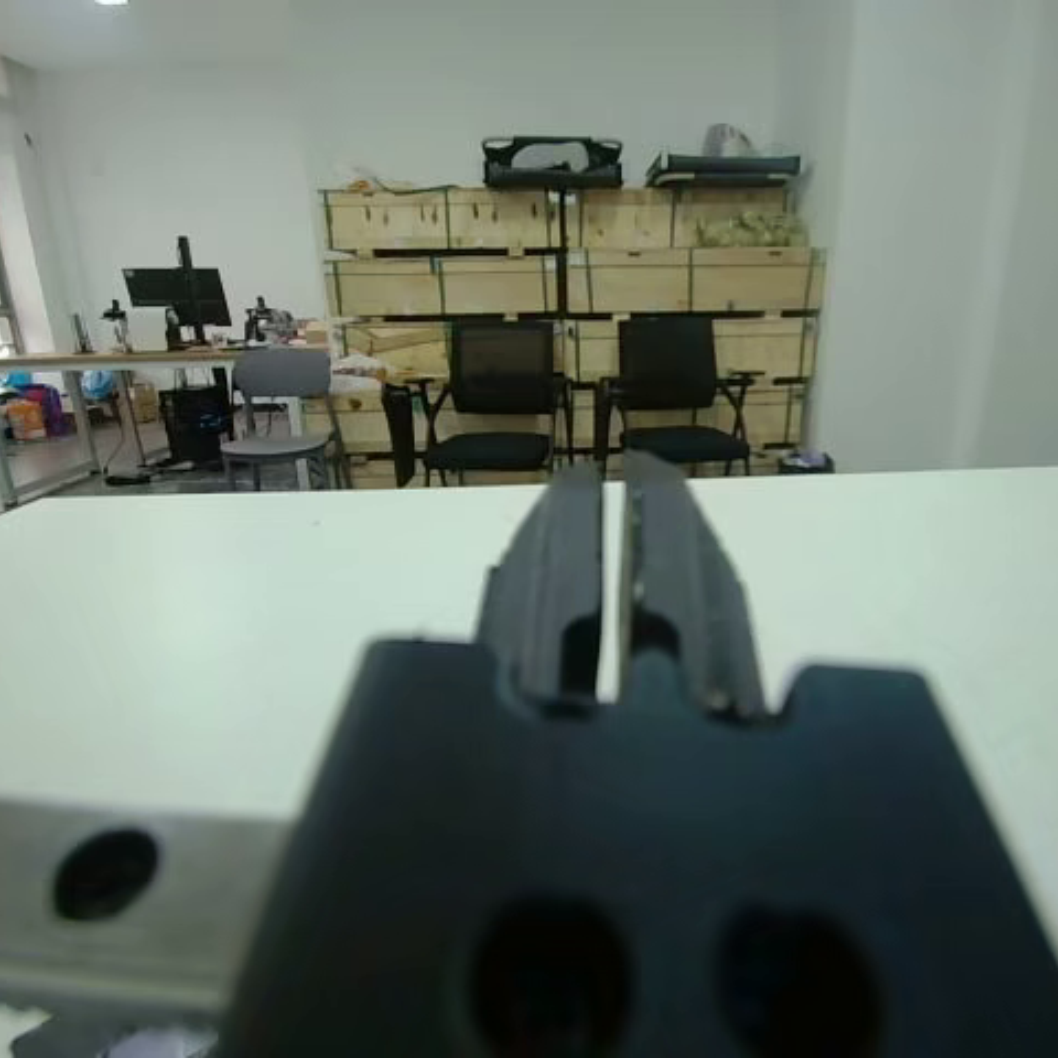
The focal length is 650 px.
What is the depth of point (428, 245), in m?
3.066
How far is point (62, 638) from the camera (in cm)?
39.5
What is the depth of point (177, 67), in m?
3.630
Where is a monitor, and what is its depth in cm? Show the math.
Location: (175, 287)
Edge pixels: (131, 297), (223, 297)
Apparent span = 223 - 131 = 92 px
Actual span: about 43.1 cm
Depth = focal length * actual span / apparent span = 650 * 43.1 / 92 = 304.5 cm
